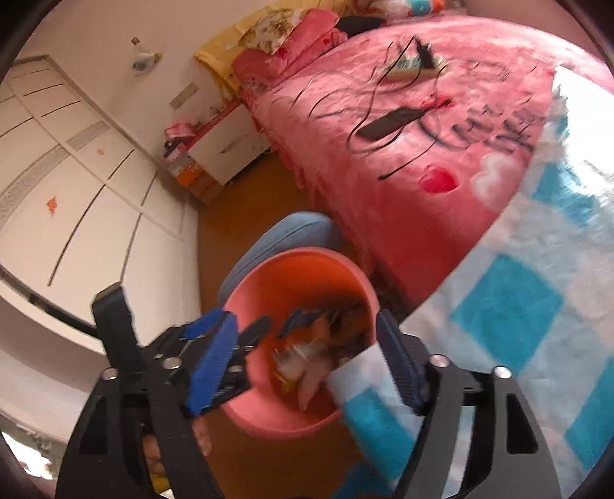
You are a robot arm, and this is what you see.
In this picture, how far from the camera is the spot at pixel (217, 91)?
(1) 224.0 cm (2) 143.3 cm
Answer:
(2)
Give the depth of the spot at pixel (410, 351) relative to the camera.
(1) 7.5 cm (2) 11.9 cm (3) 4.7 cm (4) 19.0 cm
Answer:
(1)
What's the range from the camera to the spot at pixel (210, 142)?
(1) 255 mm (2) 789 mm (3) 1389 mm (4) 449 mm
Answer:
(3)
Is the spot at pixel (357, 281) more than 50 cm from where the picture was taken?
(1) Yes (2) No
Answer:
(2)
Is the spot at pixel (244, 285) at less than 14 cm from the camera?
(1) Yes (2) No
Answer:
(2)
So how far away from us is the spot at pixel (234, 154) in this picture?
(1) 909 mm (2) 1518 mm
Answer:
(2)
